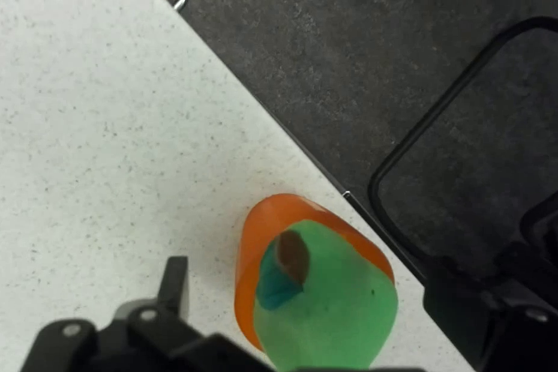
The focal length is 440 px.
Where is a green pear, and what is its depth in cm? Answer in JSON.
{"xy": [327, 299], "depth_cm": 16.5}
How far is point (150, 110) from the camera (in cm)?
25.0
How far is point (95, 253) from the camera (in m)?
0.284
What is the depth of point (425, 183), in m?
1.253
